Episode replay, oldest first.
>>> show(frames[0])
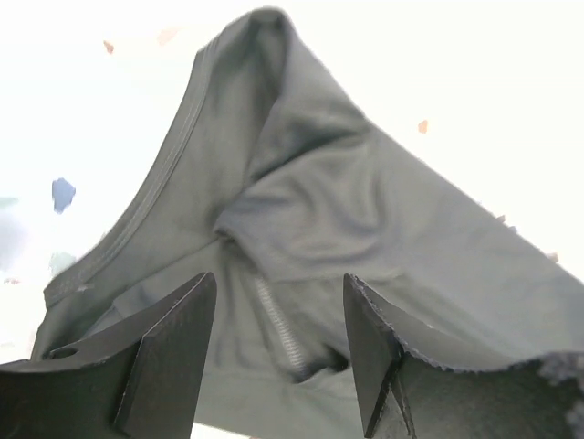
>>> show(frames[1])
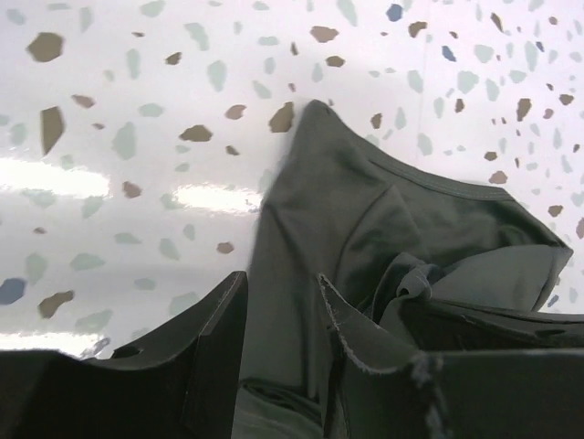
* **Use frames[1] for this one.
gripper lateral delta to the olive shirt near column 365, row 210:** Right 5.7 centimetres.
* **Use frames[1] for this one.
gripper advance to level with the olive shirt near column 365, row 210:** 9.5 centimetres.
